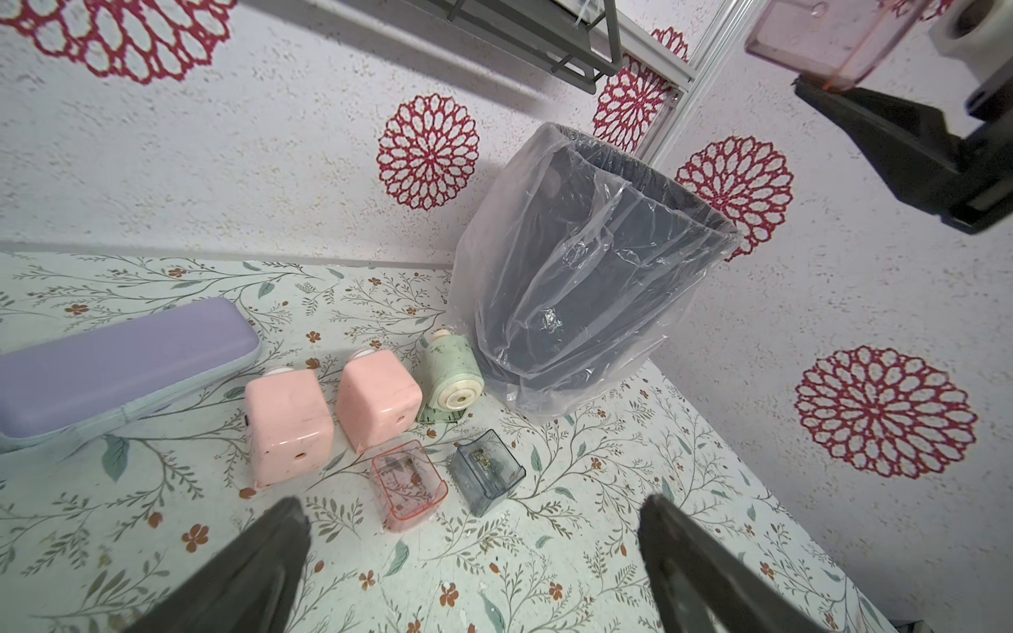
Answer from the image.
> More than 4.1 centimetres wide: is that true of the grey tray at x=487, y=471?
yes
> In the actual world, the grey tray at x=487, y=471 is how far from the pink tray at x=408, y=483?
8.2 centimetres
